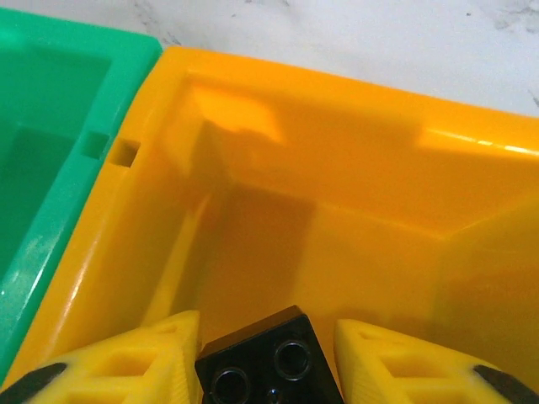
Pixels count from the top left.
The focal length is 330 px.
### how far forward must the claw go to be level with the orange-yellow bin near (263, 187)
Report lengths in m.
roughly 0.071 m

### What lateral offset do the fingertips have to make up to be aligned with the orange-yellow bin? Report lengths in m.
left by 0.004 m

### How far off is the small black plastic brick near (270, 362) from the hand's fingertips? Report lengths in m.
roughly 0.013 m

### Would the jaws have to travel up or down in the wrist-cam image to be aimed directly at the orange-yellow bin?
up

